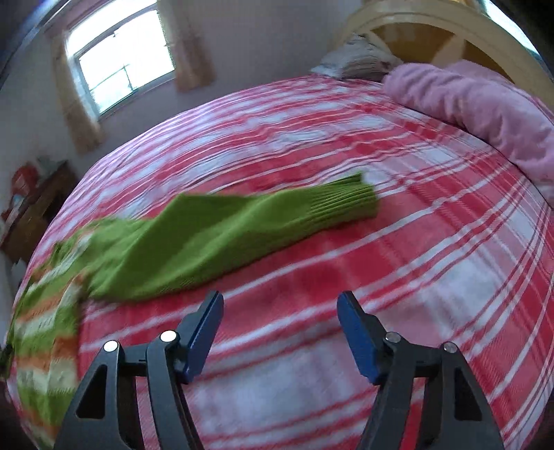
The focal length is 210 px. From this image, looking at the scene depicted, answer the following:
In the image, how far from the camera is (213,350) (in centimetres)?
12.8

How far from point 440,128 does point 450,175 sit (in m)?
0.182

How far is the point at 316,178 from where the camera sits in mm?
240

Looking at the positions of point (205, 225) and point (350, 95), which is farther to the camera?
point (350, 95)

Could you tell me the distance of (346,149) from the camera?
0.904 ft

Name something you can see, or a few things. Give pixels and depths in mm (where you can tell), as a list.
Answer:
- curved headboard (432,24)
- pink blanket (478,107)
- bed (415,277): 129 mm

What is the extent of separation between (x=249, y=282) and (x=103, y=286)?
0.625ft

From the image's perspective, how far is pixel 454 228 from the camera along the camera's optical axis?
14.6 cm

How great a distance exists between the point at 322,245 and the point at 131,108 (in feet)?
7.497

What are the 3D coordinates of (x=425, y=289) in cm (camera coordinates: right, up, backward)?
(10.3, -3.6, -12.0)

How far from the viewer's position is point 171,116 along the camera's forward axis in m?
1.612

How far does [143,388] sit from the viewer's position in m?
0.112

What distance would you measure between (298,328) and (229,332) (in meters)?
0.048

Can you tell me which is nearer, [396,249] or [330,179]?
[396,249]

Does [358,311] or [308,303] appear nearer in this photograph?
[358,311]

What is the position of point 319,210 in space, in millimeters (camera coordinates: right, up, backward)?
(36, 25, -186)

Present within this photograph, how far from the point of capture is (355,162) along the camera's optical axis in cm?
24.6

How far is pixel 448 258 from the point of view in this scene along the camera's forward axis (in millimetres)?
128
